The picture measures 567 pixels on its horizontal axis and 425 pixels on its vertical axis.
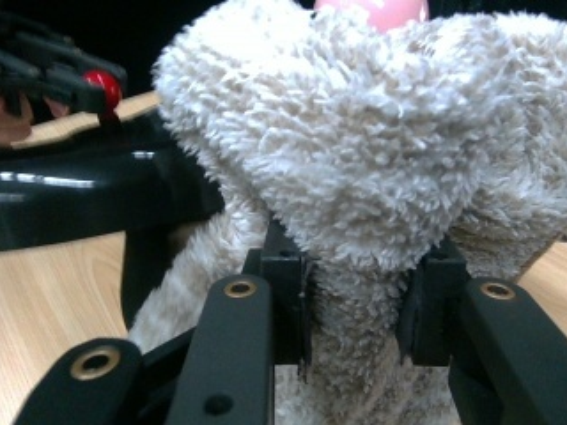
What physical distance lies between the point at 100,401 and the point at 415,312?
2.40 inches

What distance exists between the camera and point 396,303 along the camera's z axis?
0.294 feet

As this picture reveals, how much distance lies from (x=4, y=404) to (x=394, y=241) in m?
0.31

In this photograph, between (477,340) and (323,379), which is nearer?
(477,340)

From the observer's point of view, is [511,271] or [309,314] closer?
[309,314]

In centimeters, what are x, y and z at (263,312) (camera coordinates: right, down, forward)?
(-0.3, 1.7, 6.6)

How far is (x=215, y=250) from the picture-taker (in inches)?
4.50

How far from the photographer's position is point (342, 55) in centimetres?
7.7

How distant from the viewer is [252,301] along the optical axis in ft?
0.23

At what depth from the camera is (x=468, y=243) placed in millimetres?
109

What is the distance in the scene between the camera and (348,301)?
3.49 inches

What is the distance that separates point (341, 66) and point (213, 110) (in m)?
0.03

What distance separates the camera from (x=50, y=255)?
0.37 meters

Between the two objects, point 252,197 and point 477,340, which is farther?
point 252,197

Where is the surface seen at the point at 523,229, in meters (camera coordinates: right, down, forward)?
(0.064, 0.004, 0.098)

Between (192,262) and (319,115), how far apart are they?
0.232 ft

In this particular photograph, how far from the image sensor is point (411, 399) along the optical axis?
111mm

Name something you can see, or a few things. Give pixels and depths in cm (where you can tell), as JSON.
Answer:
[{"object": "fluffy cloth", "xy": [394, 151], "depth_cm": 7.5}, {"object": "pink ball", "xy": [372, 9]}]
